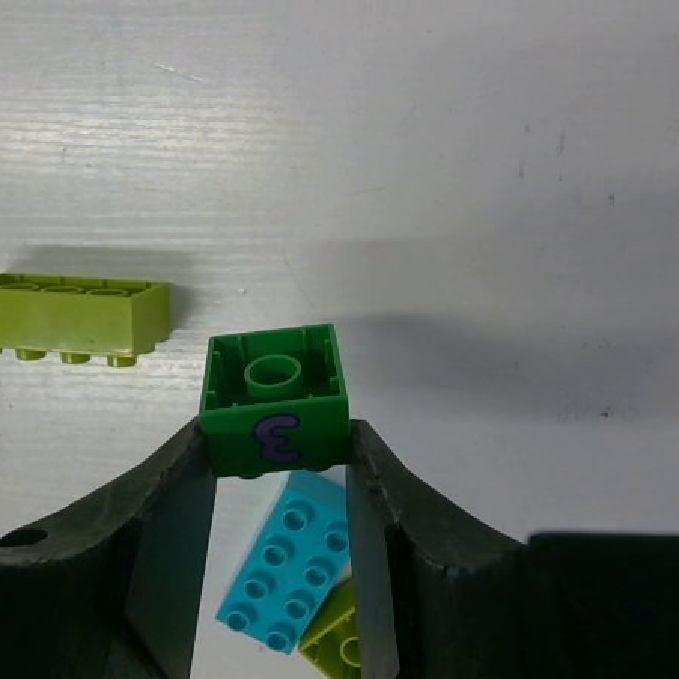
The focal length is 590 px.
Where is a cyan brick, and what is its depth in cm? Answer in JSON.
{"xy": [288, 572], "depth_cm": 21.0}
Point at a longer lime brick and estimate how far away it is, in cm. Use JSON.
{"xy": [57, 318], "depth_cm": 18.2}
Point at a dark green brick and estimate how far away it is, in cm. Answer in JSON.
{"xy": [274, 399], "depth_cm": 13.6}
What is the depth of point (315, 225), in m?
0.194
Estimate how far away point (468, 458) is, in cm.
20.9
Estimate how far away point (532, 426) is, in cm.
20.3
